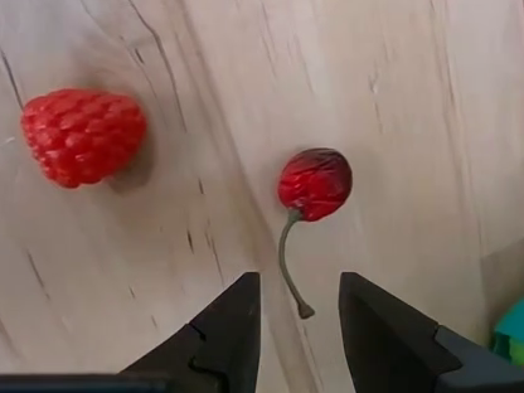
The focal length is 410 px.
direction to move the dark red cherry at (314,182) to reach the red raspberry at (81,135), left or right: left
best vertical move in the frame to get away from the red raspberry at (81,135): down
